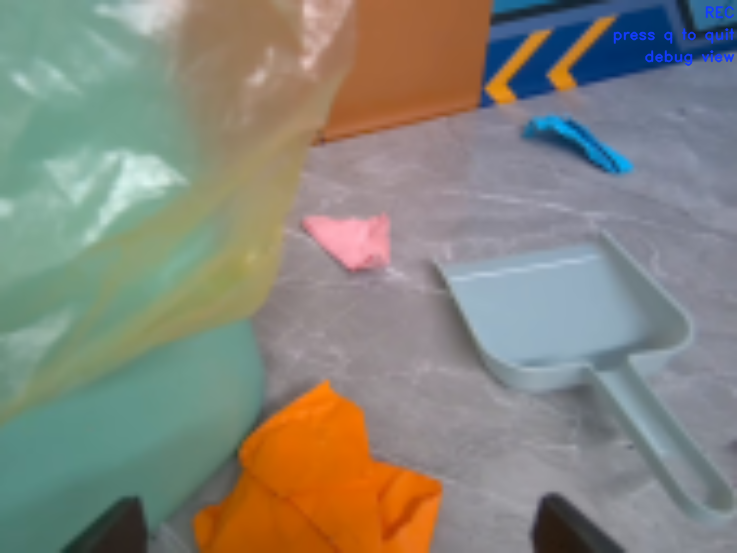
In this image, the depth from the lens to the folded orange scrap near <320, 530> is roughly 18.1 cm.
